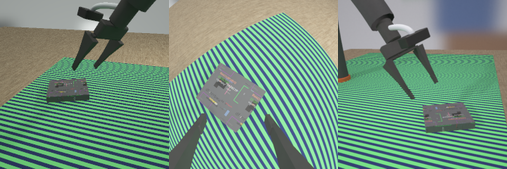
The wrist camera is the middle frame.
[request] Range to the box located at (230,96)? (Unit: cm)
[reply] 21.0 cm.
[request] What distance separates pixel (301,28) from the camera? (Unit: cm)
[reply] 27.3 cm.
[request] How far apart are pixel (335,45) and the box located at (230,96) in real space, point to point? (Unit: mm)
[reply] 1626 mm.
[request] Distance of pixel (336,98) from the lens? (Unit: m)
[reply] 0.213 m.
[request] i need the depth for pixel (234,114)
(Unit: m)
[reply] 0.199 m.
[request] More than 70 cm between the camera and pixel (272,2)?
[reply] Yes.
